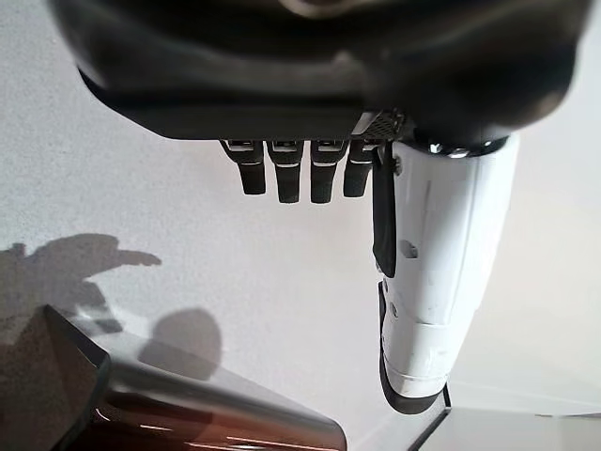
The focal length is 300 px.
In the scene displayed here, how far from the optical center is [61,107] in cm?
44.5

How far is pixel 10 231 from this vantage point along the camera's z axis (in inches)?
15.35

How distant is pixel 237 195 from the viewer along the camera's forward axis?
669 millimetres

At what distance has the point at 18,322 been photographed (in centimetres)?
38.1

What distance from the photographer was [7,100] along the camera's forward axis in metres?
0.403
